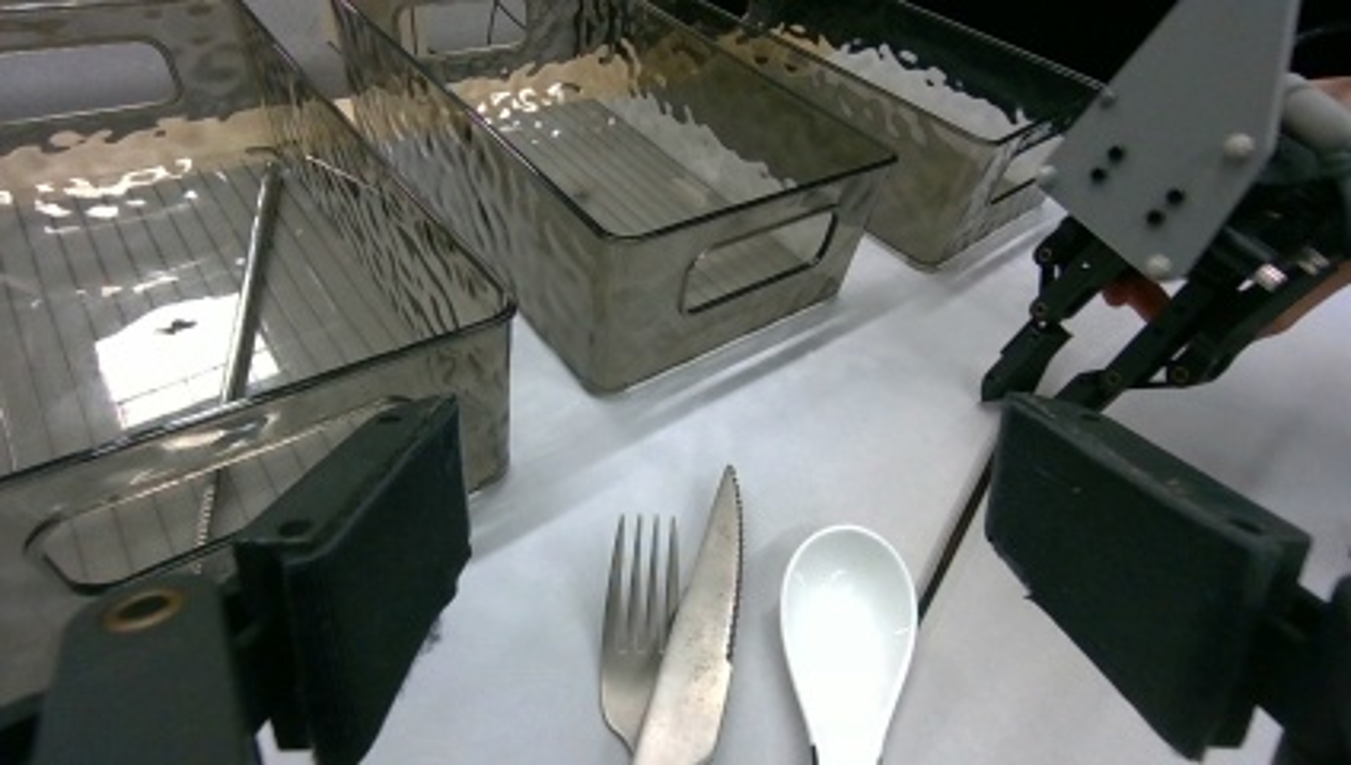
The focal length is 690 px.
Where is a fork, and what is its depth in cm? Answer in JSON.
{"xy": [638, 610], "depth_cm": 21.6}
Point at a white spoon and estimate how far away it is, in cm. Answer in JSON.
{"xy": [845, 597], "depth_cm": 23.0}
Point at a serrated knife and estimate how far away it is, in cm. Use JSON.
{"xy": [683, 725], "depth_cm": 18.8}
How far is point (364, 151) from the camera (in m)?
0.24
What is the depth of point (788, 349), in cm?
31.6
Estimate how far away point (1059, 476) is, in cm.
8.3
